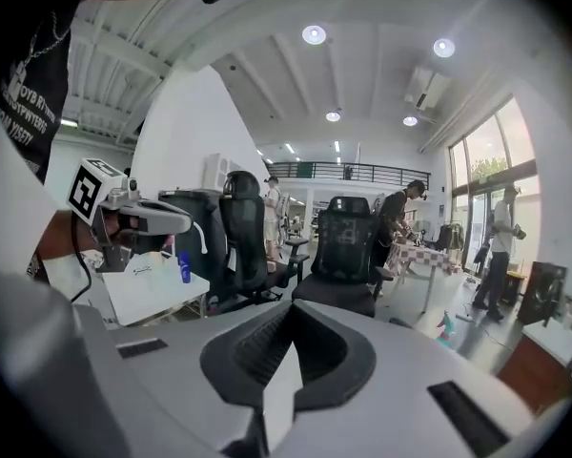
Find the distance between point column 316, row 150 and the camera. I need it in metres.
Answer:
6.909 metres.
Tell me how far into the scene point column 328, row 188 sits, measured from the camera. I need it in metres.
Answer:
6.227 metres.
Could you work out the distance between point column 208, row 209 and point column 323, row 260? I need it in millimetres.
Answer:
1057 millimetres.
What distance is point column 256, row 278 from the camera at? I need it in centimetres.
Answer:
93.1 centimetres.
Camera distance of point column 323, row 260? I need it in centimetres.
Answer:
120.6 centimetres.
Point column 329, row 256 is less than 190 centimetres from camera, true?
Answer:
Yep.
